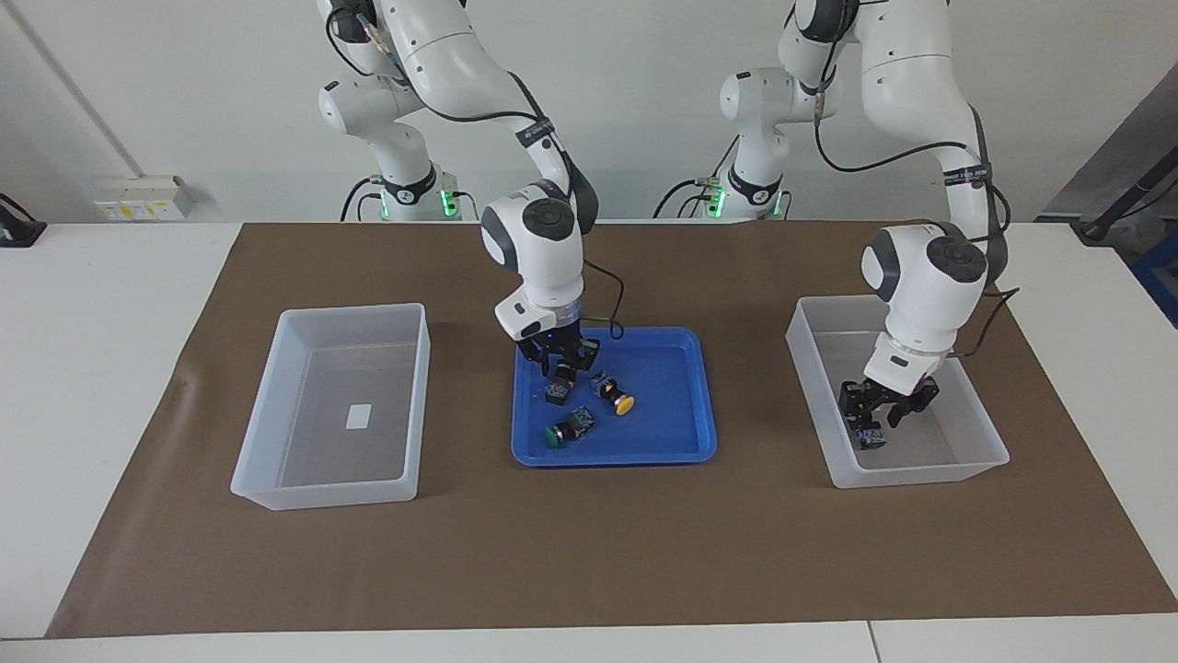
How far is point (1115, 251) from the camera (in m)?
1.239
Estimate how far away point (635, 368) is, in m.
1.025
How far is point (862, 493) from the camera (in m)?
0.899
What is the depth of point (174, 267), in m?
1.140
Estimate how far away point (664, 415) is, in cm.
97.1
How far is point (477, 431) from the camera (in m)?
0.947
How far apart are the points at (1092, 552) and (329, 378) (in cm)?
126.4
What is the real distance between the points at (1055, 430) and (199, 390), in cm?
147.9
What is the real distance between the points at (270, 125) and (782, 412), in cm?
169.2
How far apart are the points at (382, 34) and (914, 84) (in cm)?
71.2
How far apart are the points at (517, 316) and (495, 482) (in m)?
0.278
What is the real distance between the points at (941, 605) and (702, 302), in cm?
61.5
